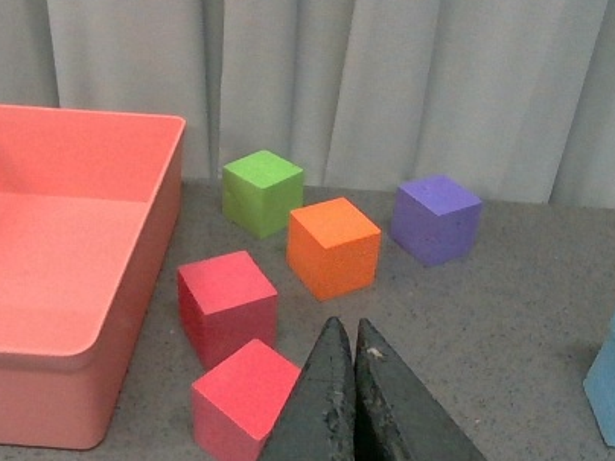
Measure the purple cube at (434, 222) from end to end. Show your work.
Real size: about 9.0 cm
Edges: (426, 263), (443, 177)
Size in pixels = sqrt((443 - 426)^2 + (263 - 177)^2) = 88 px
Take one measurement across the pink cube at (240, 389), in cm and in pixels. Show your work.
Real size: about 7.8 cm
Edges: (209, 452), (263, 344)
Size in pixels = sqrt((263 - 209)^2 + (452 - 344)^2) = 121 px
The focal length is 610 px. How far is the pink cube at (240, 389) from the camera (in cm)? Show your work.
Distance from the camera = focal length * real size / size in pixels = 610 * 7.8 / 121 = 39.3 cm
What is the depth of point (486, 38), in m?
0.616
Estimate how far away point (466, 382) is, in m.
0.472
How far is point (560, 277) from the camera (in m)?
0.597
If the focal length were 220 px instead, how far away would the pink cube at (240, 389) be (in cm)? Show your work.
Distance from the camera = focal length * real size / size in pixels = 220 * 7.8 / 121 = 14.2 cm
